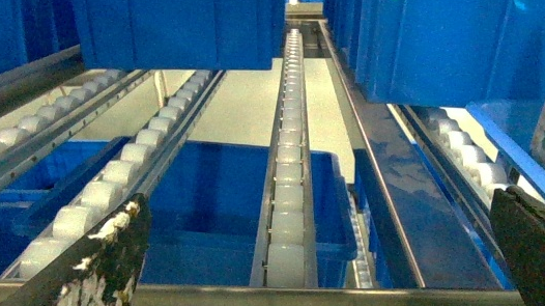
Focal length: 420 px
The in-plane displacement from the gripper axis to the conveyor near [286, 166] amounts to 0.010 m to the left and 0.162 m down.
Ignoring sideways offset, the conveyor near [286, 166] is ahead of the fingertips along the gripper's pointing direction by 0.222 m.
